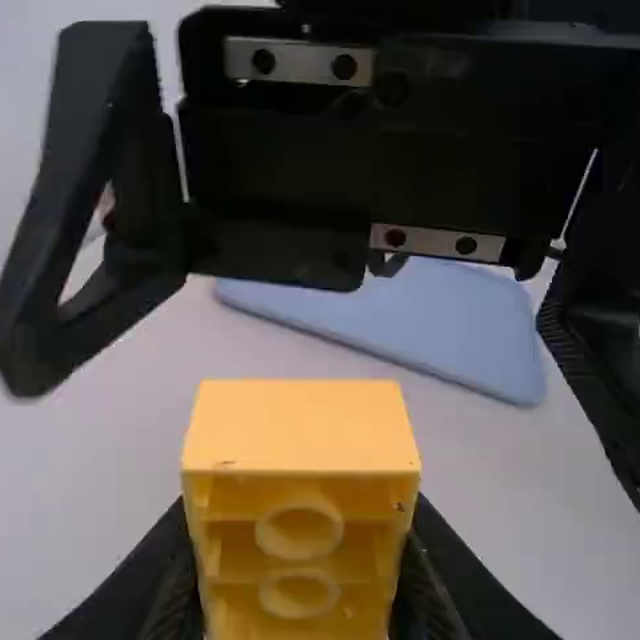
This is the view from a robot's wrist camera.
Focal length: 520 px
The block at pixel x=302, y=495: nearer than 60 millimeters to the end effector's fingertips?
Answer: Yes.
